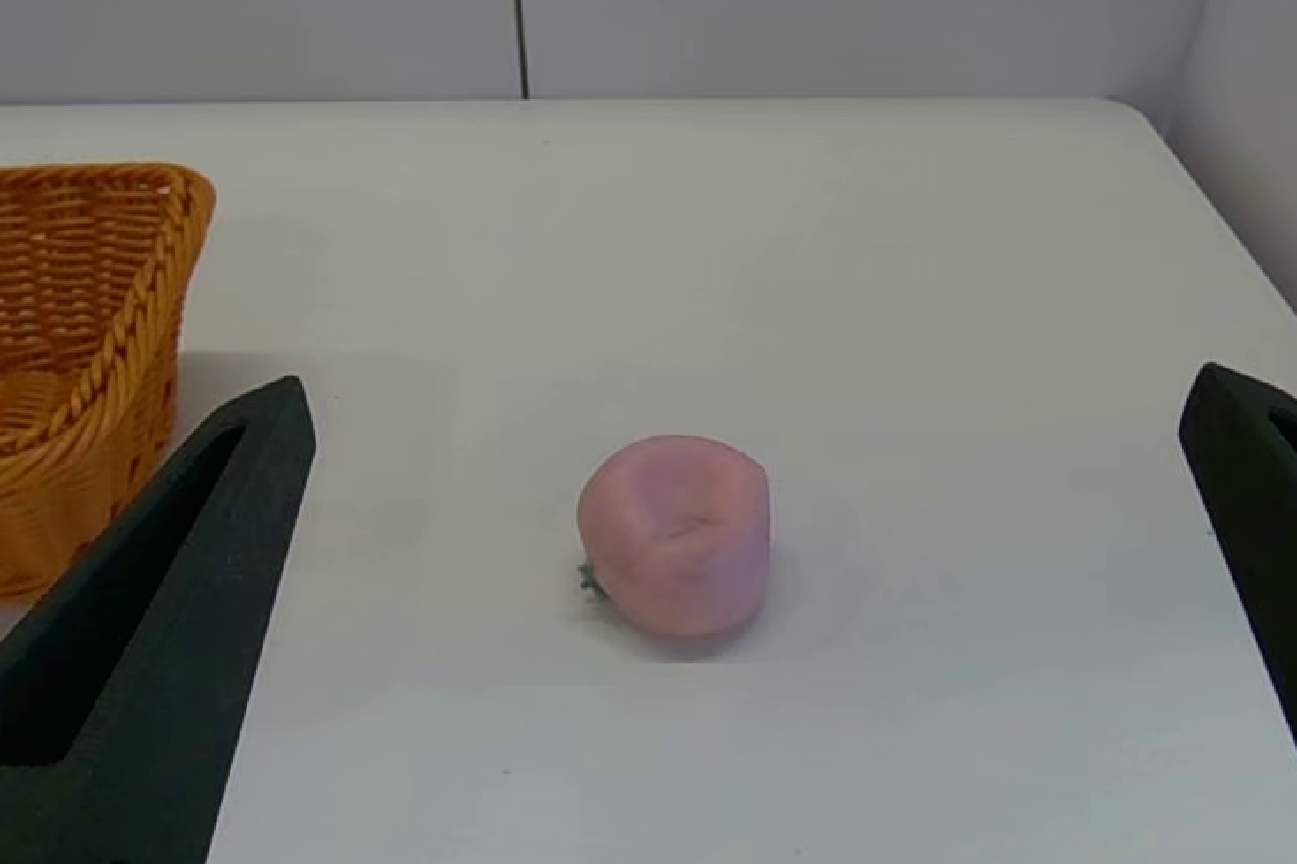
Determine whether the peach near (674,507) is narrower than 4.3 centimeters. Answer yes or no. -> no
